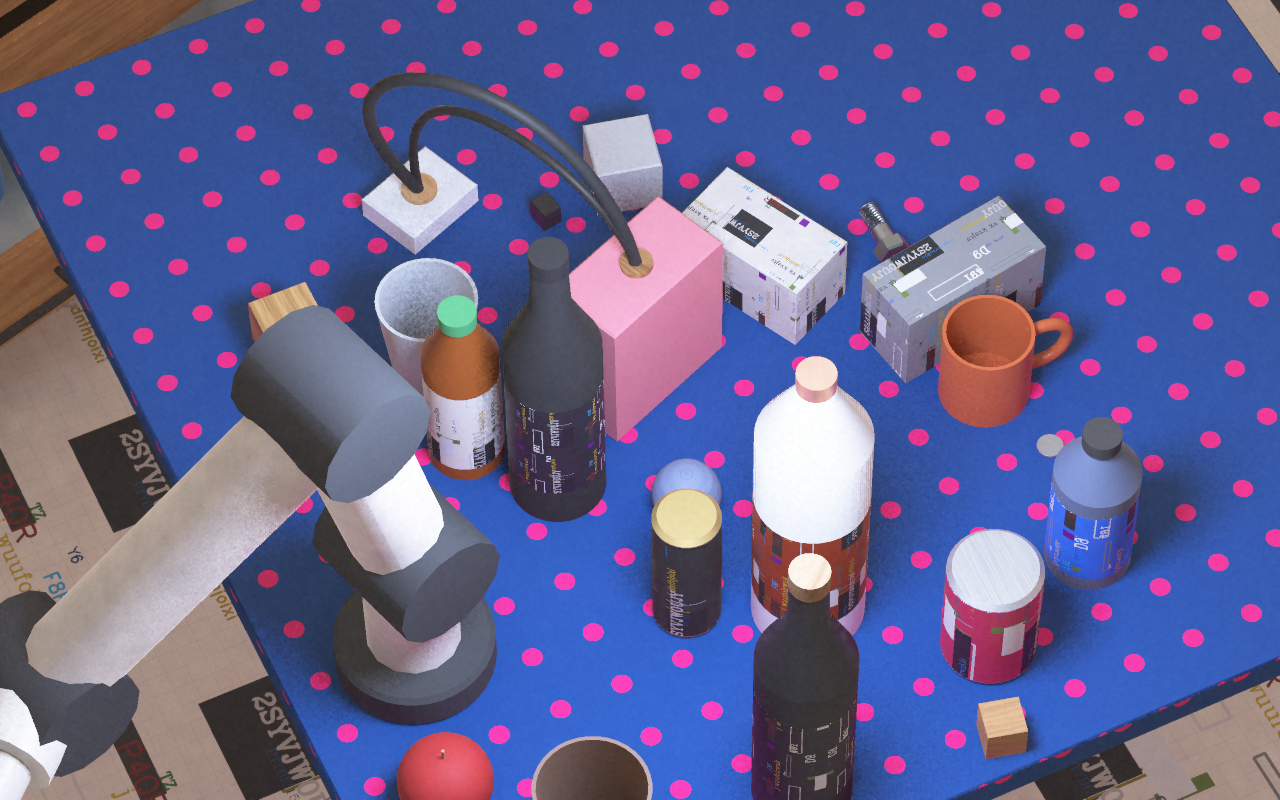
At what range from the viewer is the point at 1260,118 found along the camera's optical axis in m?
3.829

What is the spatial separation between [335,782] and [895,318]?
0.576 meters

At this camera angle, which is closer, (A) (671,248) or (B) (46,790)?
(A) (671,248)

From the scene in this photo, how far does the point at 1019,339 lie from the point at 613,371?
331 millimetres

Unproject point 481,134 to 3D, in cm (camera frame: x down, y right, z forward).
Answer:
(-22.0, -13.1, 382.8)

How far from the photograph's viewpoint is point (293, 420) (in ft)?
10.362

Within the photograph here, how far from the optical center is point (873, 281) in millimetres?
3638

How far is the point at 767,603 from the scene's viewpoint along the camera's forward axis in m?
3.504

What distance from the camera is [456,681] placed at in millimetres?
3486

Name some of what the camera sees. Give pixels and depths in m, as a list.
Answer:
- box (771, 255): 3.666 m
- bottle (811, 493): 3.355 m

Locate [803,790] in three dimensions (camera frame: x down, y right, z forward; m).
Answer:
(0.287, 0.120, 3.398)

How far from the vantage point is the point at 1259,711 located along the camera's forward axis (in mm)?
4526

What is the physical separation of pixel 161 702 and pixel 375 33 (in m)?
0.925

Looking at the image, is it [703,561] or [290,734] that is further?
[290,734]

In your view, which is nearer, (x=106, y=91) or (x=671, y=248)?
(x=671, y=248)

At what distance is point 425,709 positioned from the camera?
3485 mm

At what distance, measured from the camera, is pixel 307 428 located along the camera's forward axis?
3151 mm
